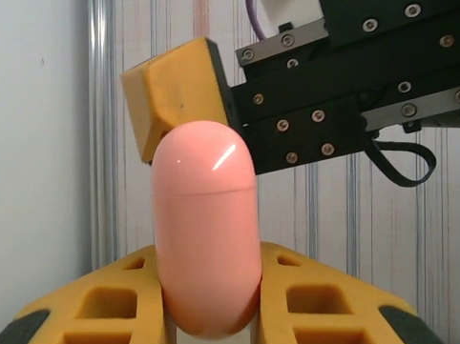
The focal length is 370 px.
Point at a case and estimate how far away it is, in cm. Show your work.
Pixel: (203, 226)
Endpoints: (199, 121), (213, 337)
Apparent size = sqrt((213 - 199)^2 + (337 - 121)^2) = 216 px
True size: about 4.2 cm
Depth = focal length * true size / apparent size = 370 * 4.2 / 216 = 7.2 cm
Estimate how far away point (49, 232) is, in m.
0.811
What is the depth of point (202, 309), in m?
0.069
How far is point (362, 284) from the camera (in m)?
0.073
